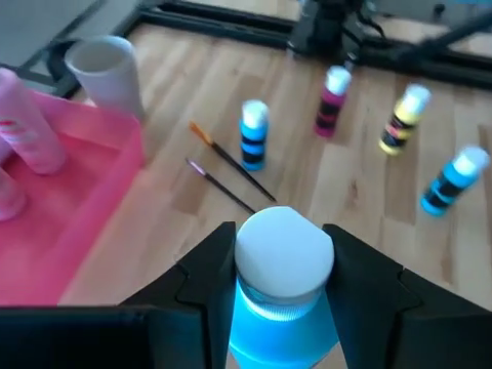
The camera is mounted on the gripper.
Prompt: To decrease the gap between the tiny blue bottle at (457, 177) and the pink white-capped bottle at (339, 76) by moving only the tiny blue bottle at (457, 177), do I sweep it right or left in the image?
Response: left

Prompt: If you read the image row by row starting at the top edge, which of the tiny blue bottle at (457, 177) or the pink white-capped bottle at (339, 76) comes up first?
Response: the pink white-capped bottle

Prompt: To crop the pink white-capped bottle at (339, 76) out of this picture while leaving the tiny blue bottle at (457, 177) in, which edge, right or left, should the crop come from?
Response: left

